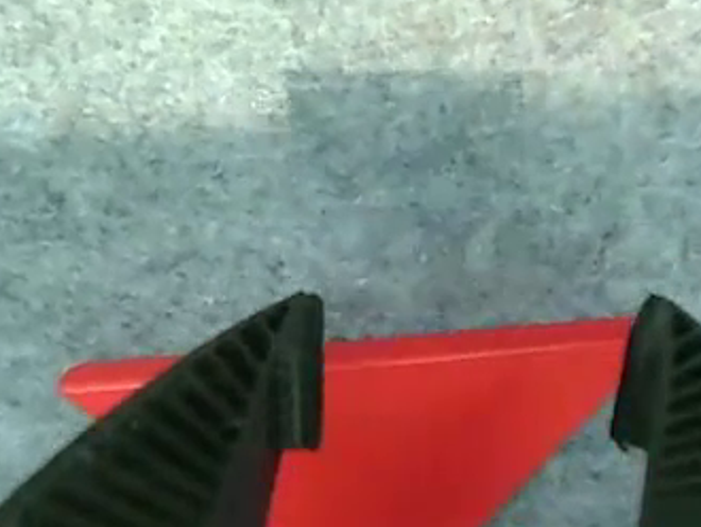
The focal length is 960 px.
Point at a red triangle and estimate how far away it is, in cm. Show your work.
Position in the image: (440, 423)
Edges: (362, 340), (515, 491)
Span in the image = sqrt((515 - 362)^2 + (491 - 340)^2) = 215 px
True span: about 3.5 cm
Distance from the camera = focal length * true span / span in the image = 960 * 3.5 / 215 = 15.6 cm
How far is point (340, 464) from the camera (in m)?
0.154
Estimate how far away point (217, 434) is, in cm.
9.9
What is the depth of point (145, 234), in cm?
15.6
